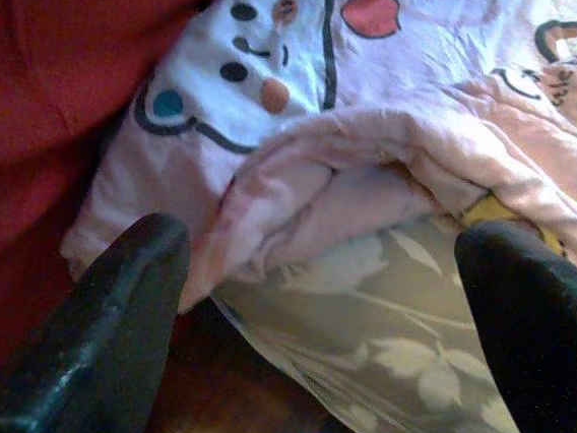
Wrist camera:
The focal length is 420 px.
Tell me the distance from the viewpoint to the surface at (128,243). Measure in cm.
About 8.2 cm.
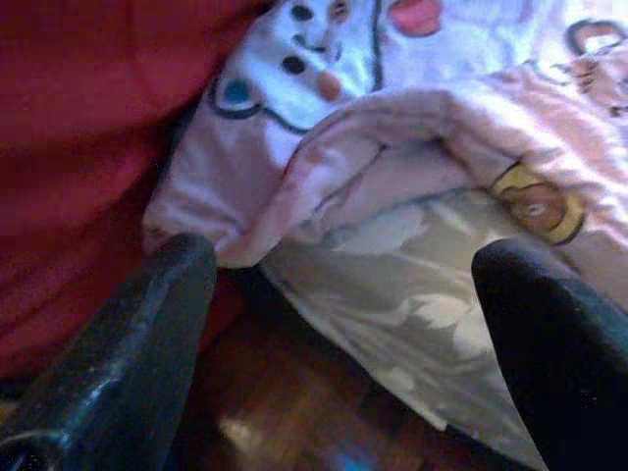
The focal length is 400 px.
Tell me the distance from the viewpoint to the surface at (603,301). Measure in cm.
About 6.7 cm.
